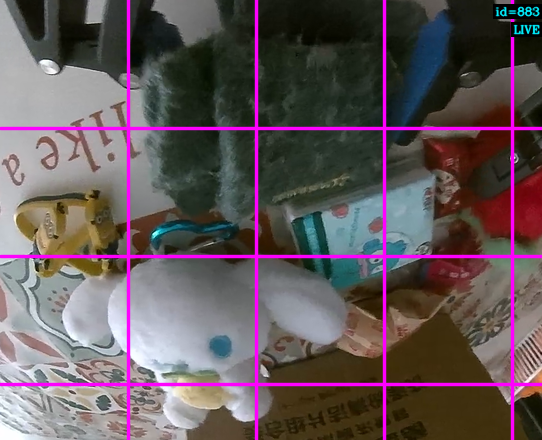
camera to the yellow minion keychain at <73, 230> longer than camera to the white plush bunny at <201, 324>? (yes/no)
yes
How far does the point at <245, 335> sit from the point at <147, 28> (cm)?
Best guess: 11.3 cm.
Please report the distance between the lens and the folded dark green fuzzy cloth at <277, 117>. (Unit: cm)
Approximately 8.8 cm.
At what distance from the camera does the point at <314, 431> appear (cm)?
Maybe 16.7 cm.
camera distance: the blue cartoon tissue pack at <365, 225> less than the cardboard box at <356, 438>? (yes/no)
yes
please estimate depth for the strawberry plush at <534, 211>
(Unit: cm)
The camera is 10.4 cm from the strawberry plush at <534, 211>.
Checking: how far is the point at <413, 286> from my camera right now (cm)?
19.2 cm, roughly.
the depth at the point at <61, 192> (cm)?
Maybe 12.4 cm.
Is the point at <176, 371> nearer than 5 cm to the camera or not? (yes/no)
no
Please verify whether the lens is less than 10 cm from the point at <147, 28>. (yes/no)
yes
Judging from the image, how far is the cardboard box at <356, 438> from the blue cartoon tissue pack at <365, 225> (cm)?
Somewhere around 14.3 cm.
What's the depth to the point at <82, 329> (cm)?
13.2 cm from the camera.
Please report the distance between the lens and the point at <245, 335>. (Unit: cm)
It's roughly 11.8 cm from the lens.
